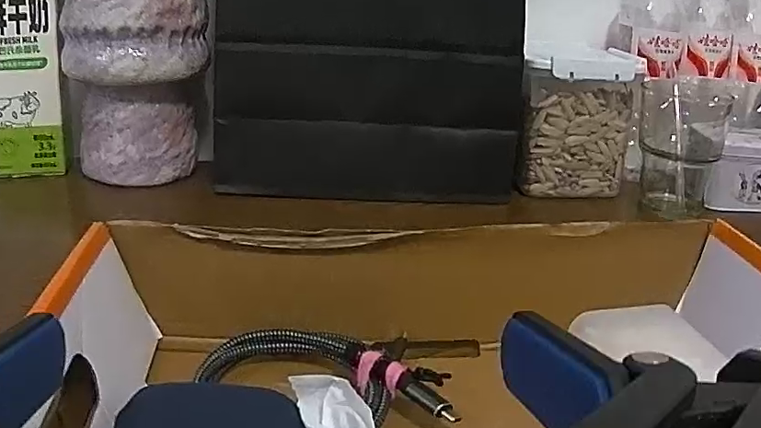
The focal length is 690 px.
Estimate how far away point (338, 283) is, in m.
0.337
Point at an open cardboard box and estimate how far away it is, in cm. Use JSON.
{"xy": [410, 279], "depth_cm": 33.6}
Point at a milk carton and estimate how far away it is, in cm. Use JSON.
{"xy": [21, 53], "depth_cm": 59.4}
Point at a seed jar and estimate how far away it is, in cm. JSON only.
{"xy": [576, 132], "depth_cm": 55.9}
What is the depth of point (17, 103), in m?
0.604
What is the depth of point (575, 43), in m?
0.647
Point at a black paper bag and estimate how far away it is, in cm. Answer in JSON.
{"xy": [371, 3], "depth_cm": 54.7}
